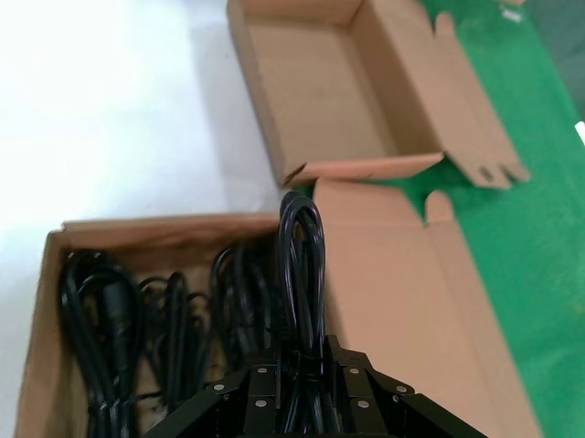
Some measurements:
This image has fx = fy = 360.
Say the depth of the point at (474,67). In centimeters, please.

roughly 58.3cm

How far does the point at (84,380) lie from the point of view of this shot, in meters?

roughly 0.228m

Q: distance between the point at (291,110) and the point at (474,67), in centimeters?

roughly 37.4cm

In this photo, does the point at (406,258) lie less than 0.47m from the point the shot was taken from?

yes

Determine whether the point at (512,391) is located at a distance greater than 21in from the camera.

no

